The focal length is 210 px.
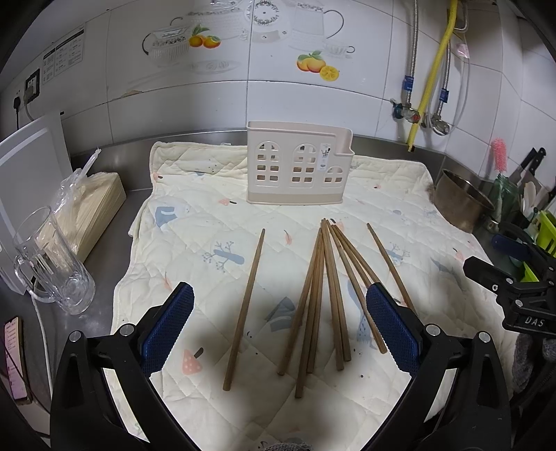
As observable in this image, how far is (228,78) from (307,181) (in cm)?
27.0

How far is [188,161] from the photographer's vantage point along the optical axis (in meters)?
0.40

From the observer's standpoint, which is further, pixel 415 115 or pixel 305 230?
pixel 415 115

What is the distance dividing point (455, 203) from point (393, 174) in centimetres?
19.3

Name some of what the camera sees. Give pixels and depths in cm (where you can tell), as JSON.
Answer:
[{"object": "glass mug", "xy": [52, 263]}, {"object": "phone", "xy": [13, 357]}, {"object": "beige plastic utensil holder", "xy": [297, 162], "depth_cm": 35.1}, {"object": "cream quilted mat", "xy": [195, 222], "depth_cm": 33.7}]

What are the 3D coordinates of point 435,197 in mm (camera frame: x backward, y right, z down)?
(-453, 411, -70)

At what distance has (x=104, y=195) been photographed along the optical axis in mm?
311

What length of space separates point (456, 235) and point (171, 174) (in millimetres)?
653

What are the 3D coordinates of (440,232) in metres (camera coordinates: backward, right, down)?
(-0.373, 0.352, 0.018)

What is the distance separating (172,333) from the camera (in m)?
0.08

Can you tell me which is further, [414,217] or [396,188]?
[396,188]

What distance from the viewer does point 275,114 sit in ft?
1.39

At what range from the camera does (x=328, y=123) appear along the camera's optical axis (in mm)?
456

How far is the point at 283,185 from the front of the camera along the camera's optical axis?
0.38 m

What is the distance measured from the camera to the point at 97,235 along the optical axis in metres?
0.28

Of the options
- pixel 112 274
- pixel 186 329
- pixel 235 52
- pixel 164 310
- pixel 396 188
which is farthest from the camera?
pixel 396 188

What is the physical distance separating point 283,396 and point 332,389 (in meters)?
0.05

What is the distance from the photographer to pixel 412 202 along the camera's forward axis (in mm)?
461
